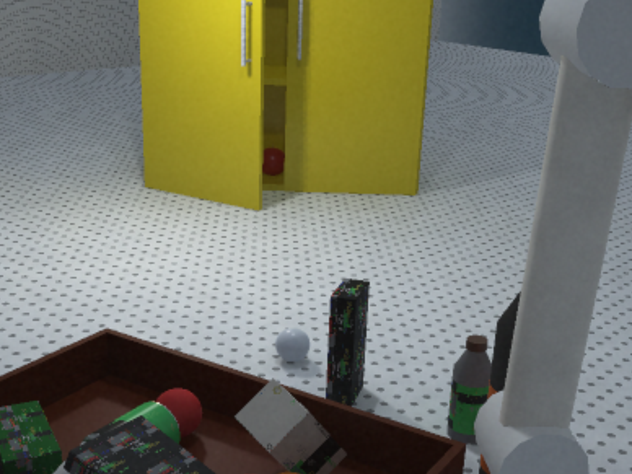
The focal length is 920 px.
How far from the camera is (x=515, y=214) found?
2.38 metres

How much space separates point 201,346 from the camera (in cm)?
154.8

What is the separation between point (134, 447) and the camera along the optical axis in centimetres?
106.1

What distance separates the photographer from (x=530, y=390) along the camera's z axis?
0.92 meters

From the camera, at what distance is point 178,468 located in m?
1.06

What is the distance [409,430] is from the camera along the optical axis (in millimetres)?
1152

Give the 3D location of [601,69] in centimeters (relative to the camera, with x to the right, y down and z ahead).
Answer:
(24.9, -14.5, 80.0)

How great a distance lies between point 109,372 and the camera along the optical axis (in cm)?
142.8

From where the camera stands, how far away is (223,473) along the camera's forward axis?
1.18m

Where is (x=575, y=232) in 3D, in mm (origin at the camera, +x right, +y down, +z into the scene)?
(247, -5, 864)

